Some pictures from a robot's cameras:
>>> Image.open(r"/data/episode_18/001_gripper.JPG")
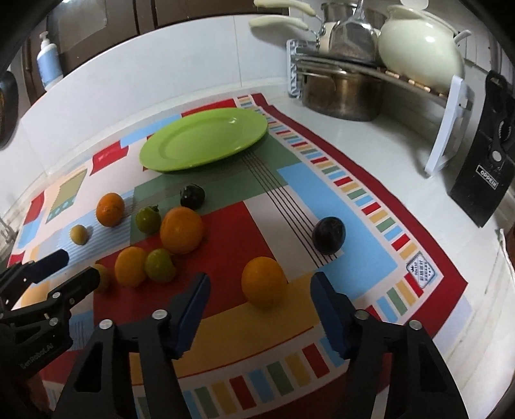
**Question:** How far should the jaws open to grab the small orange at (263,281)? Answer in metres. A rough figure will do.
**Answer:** 0.03 meters

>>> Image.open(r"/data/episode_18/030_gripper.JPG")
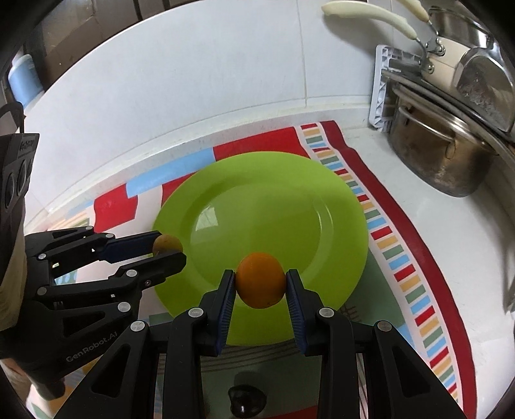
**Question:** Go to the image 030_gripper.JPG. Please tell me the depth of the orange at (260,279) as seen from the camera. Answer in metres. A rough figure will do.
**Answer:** 0.11 meters

